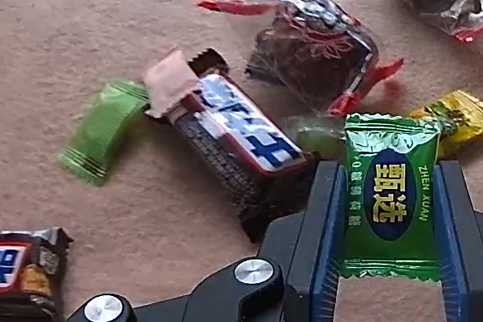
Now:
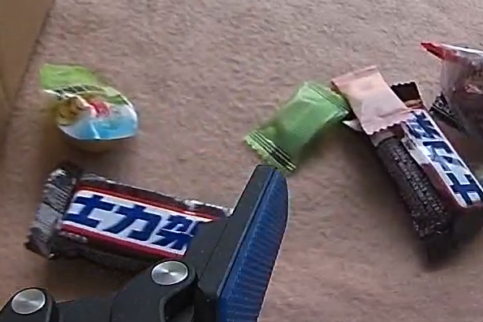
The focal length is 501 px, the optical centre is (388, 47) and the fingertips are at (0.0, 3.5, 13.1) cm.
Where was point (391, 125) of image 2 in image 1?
[179, 101]
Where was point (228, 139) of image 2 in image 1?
[44, 163]
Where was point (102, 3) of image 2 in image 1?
out of view
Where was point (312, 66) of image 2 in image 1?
[118, 65]
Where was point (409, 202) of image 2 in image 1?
[217, 180]
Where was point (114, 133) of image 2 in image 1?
out of view
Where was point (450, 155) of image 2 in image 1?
[251, 115]
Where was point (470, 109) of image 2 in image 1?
[273, 59]
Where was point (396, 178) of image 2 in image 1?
[200, 157]
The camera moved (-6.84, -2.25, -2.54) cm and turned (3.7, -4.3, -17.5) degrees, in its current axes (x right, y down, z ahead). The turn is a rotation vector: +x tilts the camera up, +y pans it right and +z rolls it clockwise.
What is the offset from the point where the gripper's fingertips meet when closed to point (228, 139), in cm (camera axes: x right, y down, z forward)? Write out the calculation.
In image 1: (44, 163)
Lens distortion: too large to triangulate
Depth by eye ≈ 19.4 cm
Right of the camera ≈ -6.5 cm
Down from the camera ≈ 3.8 cm
Offset = (right, down, depth) − fingertips = (-6.5, 3.8, 19.4) − (0.0, 3.5, 13.1) = (-6.5, 0.3, 6.3) cm
Between the fingers? no
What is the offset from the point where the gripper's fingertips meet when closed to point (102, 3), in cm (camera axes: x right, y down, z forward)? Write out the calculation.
In image 1: out of view, so can't triangulate
Depth by eye ≈ 21.8 cm
Right of the camera ≈ -14.2 cm
Down from the camera ≈ -2.2 cm
Offset = (right, down, depth) − fingertips = (-14.2, -2.2, 21.8) − (0.0, 3.5, 13.1) = (-14.2, -5.7, 8.7) cm
Between the fingers? no
